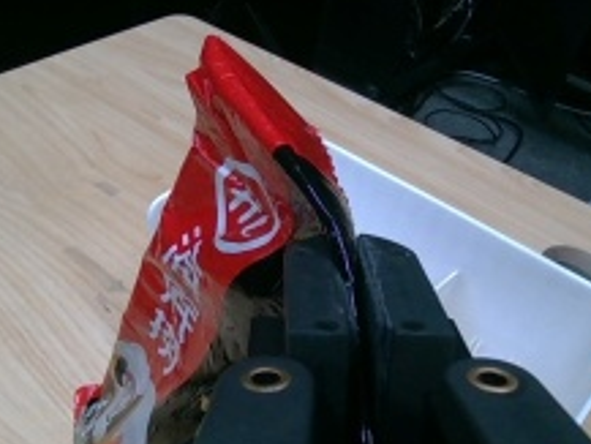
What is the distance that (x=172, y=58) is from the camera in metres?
0.662

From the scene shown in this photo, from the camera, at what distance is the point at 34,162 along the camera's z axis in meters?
0.507

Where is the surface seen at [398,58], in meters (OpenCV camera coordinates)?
(0.294, -0.461, 1.717)

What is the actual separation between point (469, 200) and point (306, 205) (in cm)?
41.9

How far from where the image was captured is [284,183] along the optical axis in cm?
11.3

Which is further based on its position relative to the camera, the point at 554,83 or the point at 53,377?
the point at 554,83

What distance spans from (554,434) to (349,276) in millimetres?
42

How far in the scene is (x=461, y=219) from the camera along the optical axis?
0.337m

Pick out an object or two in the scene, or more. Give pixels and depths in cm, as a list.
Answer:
- packet (200, 265): 14.3 cm
- tray (537, 306): 32.3 cm

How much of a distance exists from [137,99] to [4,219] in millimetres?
197

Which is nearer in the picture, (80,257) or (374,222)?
(374,222)

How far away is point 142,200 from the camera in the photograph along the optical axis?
0.476 m

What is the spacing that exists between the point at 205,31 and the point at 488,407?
709mm

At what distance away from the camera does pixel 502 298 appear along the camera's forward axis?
0.336 metres

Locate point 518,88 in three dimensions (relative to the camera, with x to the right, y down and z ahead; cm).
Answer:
(73.1, -43.4, 197.3)

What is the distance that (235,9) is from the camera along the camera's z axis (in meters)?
1.626

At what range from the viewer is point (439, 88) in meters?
1.953

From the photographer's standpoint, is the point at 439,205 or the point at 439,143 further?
the point at 439,143
